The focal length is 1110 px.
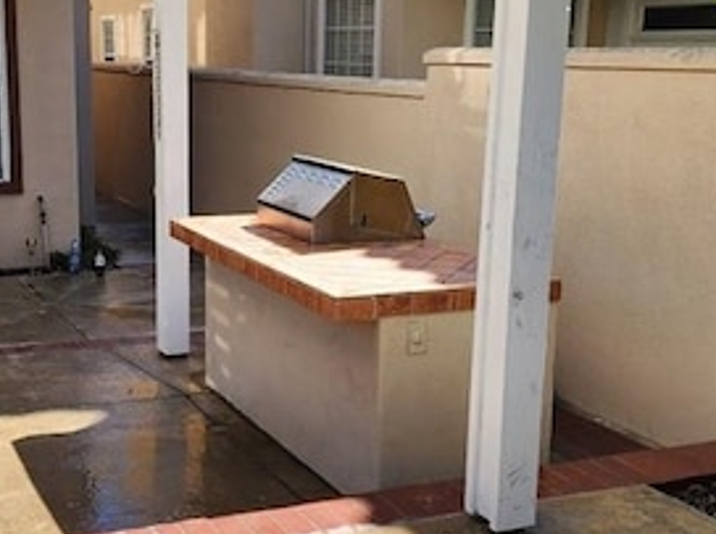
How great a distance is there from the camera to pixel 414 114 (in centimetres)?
772

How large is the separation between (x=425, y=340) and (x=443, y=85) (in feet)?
9.31

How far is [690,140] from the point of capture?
528 cm

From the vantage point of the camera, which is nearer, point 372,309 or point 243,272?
point 372,309

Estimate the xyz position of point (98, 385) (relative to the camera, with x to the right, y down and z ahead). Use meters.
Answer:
(-1.58, 0.72, 6.68)

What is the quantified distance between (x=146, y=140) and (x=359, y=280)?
32.8 ft

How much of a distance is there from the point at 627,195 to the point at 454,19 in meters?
6.55

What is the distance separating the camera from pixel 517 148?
3.59 meters

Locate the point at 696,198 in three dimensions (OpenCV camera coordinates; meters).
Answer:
(1.59, -0.32, 5.28)

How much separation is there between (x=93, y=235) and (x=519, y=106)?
8.05 metres

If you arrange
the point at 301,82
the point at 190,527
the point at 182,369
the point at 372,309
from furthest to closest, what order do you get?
1. the point at 301,82
2. the point at 182,369
3. the point at 372,309
4. the point at 190,527

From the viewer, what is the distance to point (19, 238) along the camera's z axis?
1037cm

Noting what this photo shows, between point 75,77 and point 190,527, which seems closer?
point 190,527

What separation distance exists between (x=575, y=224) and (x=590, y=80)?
0.78 m

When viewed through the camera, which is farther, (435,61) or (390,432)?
(435,61)

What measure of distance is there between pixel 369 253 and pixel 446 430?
40.0 inches

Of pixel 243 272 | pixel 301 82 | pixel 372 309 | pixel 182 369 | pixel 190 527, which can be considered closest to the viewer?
pixel 190 527

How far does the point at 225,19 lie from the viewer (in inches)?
555

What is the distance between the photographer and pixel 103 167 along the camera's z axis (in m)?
16.1

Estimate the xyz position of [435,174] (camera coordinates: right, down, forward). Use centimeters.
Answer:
(51, -61, 735)

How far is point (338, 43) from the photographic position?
12.9m

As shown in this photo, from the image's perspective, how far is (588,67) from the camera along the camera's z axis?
594 cm

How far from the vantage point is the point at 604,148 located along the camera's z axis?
585 centimetres
